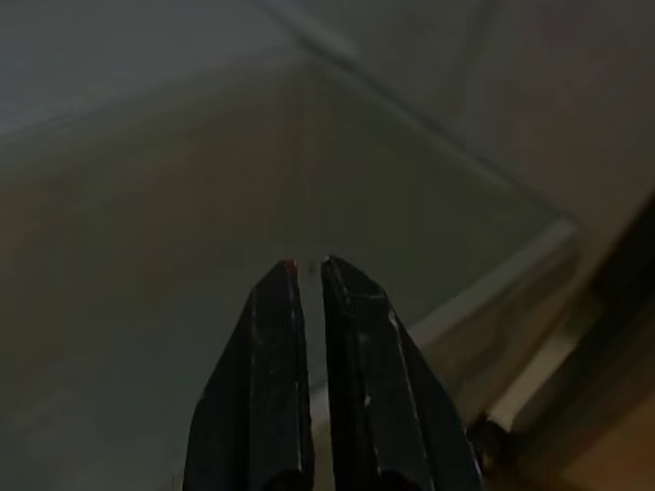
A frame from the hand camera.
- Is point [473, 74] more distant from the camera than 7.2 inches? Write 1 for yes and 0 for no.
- 1
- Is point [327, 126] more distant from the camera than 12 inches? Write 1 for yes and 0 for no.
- 1
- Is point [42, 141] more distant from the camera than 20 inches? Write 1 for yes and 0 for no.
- 0
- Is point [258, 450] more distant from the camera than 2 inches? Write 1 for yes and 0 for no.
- 1
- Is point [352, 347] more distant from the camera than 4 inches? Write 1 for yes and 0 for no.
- 0
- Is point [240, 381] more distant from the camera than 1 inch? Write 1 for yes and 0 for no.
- 1
